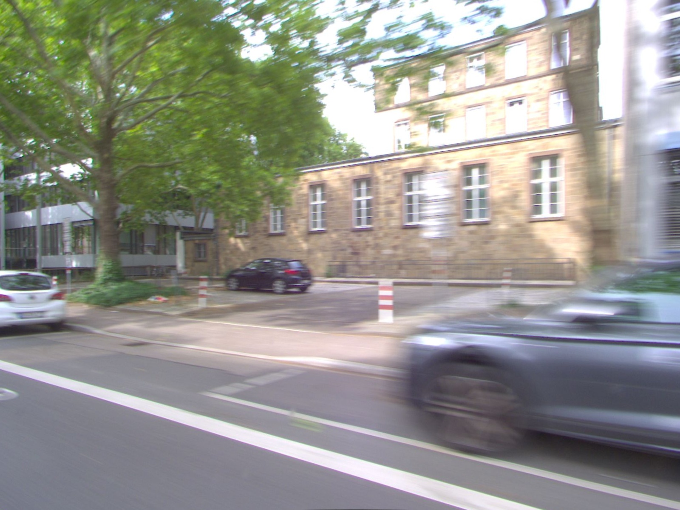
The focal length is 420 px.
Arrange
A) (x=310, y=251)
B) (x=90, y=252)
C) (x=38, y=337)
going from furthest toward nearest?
(x=90, y=252)
(x=310, y=251)
(x=38, y=337)

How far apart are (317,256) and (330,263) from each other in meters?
1.16

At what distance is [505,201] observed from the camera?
2185 cm

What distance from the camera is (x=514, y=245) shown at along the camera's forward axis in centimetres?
2160

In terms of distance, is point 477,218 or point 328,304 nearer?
point 328,304

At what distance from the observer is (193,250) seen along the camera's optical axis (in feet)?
117

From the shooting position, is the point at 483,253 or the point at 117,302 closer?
the point at 117,302

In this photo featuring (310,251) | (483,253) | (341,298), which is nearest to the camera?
(341,298)

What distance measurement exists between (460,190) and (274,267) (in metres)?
11.7

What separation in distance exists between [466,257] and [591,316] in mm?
20763

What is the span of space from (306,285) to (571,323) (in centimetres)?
1501

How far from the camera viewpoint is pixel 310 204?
95.4 feet

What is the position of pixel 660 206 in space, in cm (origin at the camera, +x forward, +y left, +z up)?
(975, -767, 112)

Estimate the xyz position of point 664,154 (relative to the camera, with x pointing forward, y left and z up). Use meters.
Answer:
(9.68, -7.70, 2.30)

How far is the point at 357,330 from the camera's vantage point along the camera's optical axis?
358 inches

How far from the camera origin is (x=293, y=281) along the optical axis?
56.6 feet

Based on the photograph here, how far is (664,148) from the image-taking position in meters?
9.38

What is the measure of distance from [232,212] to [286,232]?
4247mm

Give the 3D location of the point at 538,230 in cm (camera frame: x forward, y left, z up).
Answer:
(2099, -1014, 119)

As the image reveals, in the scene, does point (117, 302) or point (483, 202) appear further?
point (483, 202)

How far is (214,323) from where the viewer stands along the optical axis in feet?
35.7

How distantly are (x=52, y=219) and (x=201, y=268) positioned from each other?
20.3m

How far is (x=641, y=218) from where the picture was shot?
1017 cm
